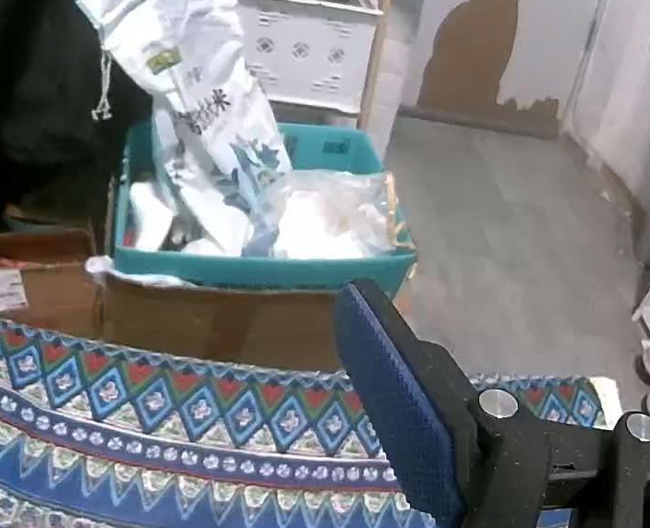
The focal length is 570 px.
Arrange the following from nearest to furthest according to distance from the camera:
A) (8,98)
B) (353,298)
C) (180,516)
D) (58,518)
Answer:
(353,298) → (58,518) → (180,516) → (8,98)

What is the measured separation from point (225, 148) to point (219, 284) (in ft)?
0.521

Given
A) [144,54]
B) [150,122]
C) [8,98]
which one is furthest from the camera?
[150,122]

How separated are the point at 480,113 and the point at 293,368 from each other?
1365 mm

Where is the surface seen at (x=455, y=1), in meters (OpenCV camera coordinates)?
(0.439, -0.748, 1.578)

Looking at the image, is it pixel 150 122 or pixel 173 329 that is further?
pixel 150 122

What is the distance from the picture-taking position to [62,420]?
1.299 feet

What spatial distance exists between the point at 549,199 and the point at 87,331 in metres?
1.332

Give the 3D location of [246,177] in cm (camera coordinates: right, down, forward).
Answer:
(-9.3, -10.2, 66.6)

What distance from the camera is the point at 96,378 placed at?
426mm

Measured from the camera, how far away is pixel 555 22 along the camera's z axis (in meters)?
1.656

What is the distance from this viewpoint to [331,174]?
65.3 cm

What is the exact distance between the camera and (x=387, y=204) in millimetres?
634

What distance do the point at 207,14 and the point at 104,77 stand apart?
0.164 metres

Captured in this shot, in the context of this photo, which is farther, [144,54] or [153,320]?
[153,320]

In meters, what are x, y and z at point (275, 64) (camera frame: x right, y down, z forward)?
(-0.066, -0.290, 0.798)

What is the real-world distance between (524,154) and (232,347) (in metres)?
1.400

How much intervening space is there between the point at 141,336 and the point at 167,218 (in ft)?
0.497

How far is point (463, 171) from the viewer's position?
5.375 ft

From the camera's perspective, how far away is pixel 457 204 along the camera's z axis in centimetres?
150.0

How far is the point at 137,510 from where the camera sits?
14.77 inches

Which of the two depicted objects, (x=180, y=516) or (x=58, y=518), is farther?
(x=180, y=516)

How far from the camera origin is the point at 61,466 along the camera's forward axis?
37.2cm
